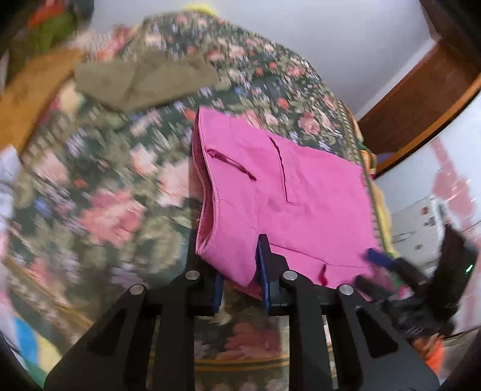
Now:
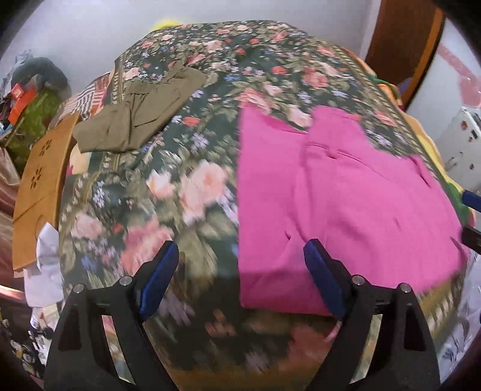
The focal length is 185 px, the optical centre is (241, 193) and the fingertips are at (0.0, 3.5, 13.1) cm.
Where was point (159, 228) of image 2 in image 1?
[130, 200]
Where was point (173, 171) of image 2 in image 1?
[159, 154]
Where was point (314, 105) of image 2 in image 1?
[299, 146]
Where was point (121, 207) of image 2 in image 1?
[90, 164]
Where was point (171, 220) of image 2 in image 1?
[144, 197]
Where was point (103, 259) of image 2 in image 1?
[57, 208]
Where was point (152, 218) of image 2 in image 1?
[125, 189]
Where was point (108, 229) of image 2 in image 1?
[71, 180]
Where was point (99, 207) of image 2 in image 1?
[72, 155]
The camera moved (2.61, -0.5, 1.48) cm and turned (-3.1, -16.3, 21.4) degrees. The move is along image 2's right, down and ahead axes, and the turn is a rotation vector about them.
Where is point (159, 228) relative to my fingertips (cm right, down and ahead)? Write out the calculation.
In image 1: (130, 200)
Lens distortion: too large to triangulate
Depth ≈ 15.6 cm
Right of the camera ≈ -7.5 cm
Down from the camera ≈ 3.1 cm
From the fingertips = (right, down, depth) − fingertips = (-7.5, 3.1, 15.6) − (0.0, 3.5, 13.1) = (-7.5, -0.4, 2.5) cm
Would closing now pinch that exact spot? no
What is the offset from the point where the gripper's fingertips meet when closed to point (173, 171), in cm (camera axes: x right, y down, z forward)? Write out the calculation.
In image 1: (159, 154)
Lens distortion: too large to triangulate
Depth ≈ 19.3 cm
Right of the camera ≈ -7.5 cm
Down from the camera ≈ -2.4 cm
From the fingertips = (right, down, depth) − fingertips = (-7.5, -2.4, 19.3) − (0.0, 3.5, 13.1) = (-7.5, -5.9, 6.2) cm
Would closing now pinch that exact spot? no
